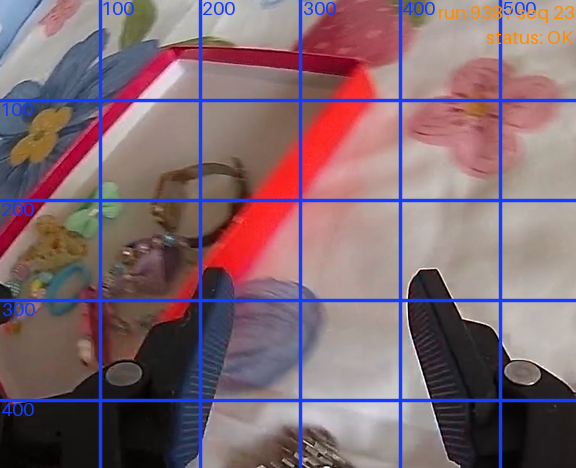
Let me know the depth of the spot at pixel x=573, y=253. 0.18 metres.
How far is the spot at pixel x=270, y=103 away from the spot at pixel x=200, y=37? 0.15 metres.
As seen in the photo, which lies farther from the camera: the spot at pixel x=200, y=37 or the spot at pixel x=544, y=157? The spot at pixel x=200, y=37.
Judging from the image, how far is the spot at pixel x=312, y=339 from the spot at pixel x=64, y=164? 0.27 metres.
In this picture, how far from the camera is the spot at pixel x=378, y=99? 0.28 metres.
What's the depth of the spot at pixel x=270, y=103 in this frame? 0.32 metres.
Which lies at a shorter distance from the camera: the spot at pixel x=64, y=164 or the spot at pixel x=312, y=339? The spot at pixel x=312, y=339.
